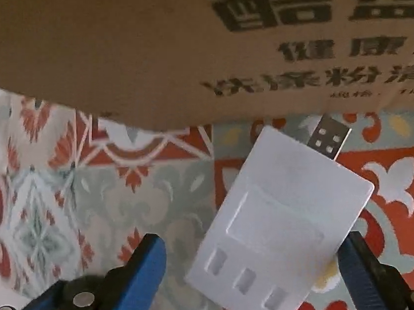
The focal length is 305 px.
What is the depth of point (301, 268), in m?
0.108
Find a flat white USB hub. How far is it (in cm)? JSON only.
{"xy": [281, 231], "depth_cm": 11.1}
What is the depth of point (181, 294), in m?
0.138
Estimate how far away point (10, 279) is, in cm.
18.2
